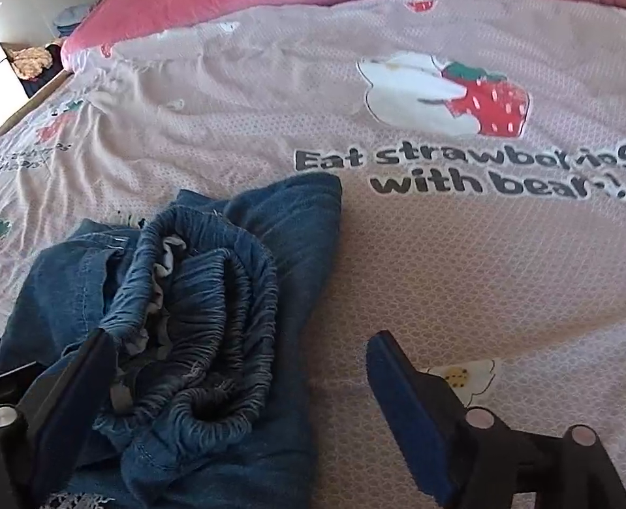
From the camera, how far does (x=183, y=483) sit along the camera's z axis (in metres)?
0.13

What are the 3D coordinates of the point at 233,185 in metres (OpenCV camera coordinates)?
(-0.058, -0.051, 0.289)

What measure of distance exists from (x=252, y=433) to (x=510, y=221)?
174mm

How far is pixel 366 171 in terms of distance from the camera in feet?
0.87

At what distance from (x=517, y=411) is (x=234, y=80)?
1.362ft

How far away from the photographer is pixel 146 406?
0.398ft

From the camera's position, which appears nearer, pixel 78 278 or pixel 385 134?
pixel 78 278

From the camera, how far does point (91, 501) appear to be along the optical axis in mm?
124

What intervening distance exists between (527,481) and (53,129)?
2.192ft

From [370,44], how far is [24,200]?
1.387ft

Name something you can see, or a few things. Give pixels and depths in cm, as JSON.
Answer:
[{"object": "bunched waistband", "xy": [205, 298], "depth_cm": 15.1}, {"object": "pants", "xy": [218, 359], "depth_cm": 14.2}]

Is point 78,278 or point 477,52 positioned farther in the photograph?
point 477,52

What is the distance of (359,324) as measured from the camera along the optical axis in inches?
7.54

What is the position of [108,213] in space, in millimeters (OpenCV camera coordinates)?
(-173, -34, 309)

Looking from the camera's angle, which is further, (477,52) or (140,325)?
(477,52)

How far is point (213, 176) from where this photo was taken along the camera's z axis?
0.30 meters

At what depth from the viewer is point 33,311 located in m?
0.18

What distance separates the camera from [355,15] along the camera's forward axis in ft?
1.47
